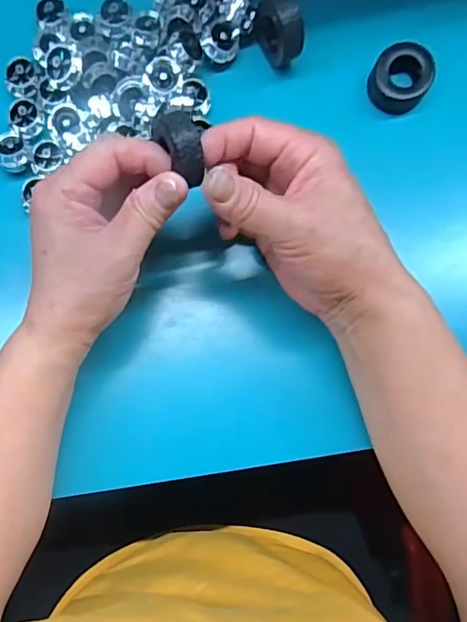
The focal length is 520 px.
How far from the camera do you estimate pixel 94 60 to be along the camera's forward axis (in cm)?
38.6

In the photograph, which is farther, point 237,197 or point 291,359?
point 291,359

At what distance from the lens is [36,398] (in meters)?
0.282

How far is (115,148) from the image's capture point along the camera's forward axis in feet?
0.964

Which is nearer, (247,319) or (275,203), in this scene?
(275,203)

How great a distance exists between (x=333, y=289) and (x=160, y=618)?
205 mm

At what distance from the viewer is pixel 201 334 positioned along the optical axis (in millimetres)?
360

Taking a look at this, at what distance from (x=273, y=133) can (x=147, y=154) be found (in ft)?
0.234

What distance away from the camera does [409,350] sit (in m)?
0.310

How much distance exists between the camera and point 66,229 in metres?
0.279

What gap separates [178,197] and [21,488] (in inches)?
7.38

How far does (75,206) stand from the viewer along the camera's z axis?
285 mm

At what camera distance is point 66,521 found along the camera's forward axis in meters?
0.492

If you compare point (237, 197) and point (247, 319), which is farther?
point (247, 319)

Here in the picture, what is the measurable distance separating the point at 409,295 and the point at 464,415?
0.073 metres

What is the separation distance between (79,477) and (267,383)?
0.142m

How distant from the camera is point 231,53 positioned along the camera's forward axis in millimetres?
416

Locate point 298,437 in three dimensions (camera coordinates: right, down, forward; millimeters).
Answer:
(41, 88, 353)

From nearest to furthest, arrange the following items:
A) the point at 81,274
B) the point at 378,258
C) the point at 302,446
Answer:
the point at 81,274 < the point at 378,258 < the point at 302,446

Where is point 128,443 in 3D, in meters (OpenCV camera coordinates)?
(-0.072, 0.091, 0.337)

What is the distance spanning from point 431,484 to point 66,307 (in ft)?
0.760

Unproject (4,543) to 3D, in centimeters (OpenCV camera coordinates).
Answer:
(-13.8, 13.8, 27.0)

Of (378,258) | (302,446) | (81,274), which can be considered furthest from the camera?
(302,446)
